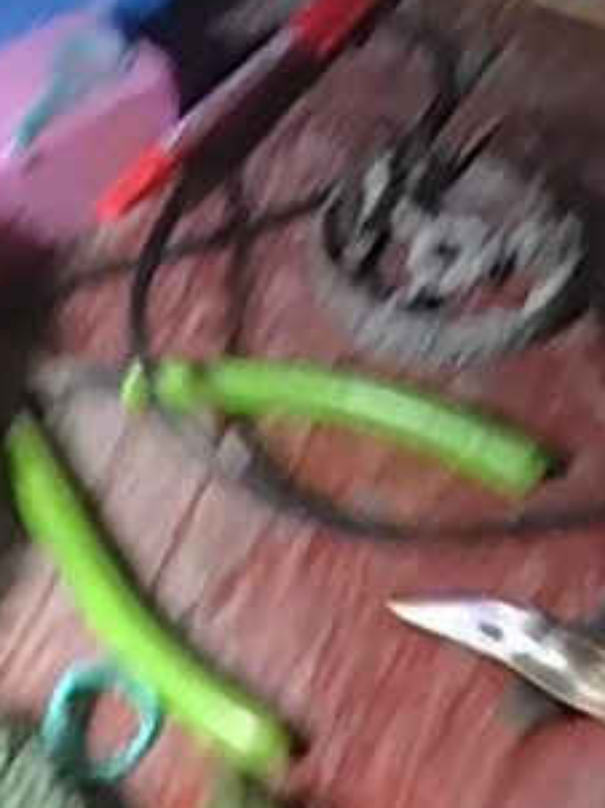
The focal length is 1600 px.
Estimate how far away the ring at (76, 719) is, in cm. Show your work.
Edges: (52, 688), (146, 756)
Actual size ≈ 2.4 cm
Apparent size = sqrt((146 - 52)^2 + (756 - 688)^2) = 116 px
Depth = focal length * actual size / apparent size = 1600 * 2.4 / 116 = 33.1 cm
